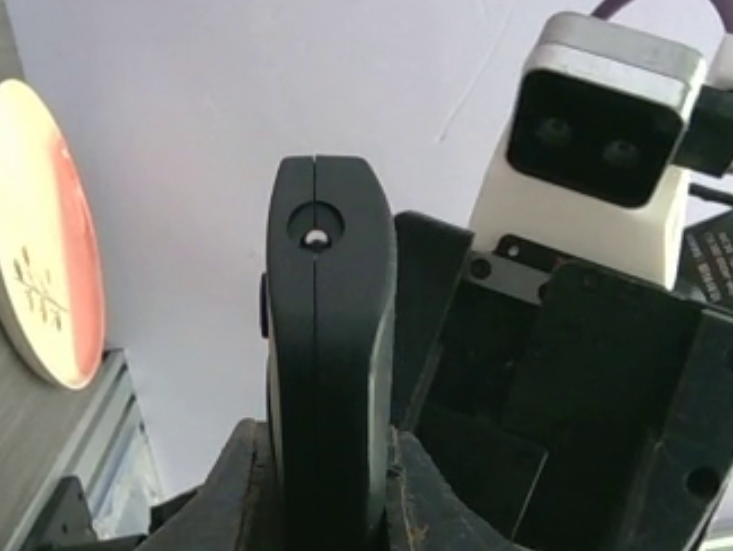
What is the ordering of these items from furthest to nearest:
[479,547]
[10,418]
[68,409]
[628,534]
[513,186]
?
1. [68,409]
2. [10,418]
3. [513,186]
4. [628,534]
5. [479,547]

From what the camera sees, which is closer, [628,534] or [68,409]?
[628,534]

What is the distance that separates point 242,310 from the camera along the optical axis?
766 millimetres

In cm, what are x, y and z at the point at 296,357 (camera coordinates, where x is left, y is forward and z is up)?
(0.7, 8.9, -0.8)

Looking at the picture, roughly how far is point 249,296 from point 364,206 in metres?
0.677

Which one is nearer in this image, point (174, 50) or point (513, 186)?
point (513, 186)

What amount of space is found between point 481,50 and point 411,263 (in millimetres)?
533

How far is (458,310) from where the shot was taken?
0.754ft

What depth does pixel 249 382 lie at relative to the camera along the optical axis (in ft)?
2.585

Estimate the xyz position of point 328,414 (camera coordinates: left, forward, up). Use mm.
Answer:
(4, 91, -14)

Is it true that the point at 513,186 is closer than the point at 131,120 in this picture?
Yes

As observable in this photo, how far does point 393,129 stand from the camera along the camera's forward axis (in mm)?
735

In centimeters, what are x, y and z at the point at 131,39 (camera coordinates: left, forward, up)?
(18.1, 69.2, 18.1)

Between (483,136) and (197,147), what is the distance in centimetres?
23.5

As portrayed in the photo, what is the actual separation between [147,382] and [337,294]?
0.721 metres

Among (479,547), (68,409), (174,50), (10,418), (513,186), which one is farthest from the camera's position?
(174,50)

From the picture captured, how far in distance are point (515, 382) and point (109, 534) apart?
49.5 cm

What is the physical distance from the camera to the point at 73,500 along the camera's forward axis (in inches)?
22.26

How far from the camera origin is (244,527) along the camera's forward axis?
94 mm

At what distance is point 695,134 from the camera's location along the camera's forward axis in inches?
8.75

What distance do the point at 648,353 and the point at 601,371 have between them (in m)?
0.013

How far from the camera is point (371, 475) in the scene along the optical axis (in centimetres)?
9.5

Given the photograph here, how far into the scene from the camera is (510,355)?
8.80 inches
